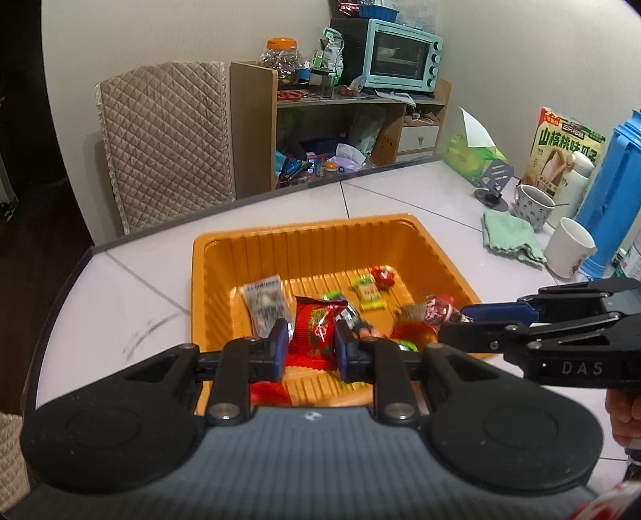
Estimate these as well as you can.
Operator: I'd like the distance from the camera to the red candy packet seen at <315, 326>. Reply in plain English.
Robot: The distance from the camera to the red candy packet seen at <315, 326> is 15.3 cm.
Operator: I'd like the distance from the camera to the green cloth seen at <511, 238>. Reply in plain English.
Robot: The distance from the camera to the green cloth seen at <511, 238> is 43.9 cm.
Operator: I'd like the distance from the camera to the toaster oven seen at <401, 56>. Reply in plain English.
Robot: The distance from the camera to the toaster oven seen at <401, 56> is 105.7 cm.
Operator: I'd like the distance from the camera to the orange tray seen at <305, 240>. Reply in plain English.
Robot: The distance from the camera to the orange tray seen at <305, 240> is 34.7 cm.
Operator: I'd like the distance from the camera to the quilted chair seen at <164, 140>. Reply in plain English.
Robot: The distance from the camera to the quilted chair seen at <164, 140> is 85.2 cm.
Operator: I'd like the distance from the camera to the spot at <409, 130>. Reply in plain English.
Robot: The distance from the camera to the spot at <409, 130> is 119.6 cm.
